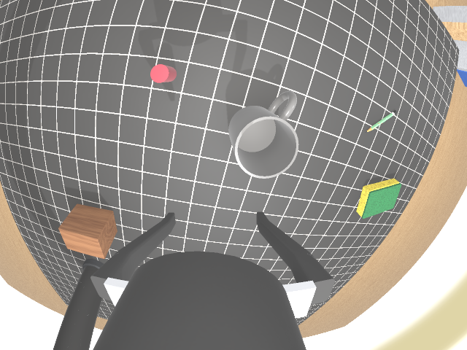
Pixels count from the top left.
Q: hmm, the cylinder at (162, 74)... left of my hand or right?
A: left
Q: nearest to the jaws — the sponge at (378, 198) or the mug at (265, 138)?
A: the mug
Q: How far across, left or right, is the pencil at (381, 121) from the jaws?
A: right by 0.305 m
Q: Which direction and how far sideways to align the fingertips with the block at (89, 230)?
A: left by 0.229 m
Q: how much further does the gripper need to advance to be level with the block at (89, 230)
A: 0.091 m
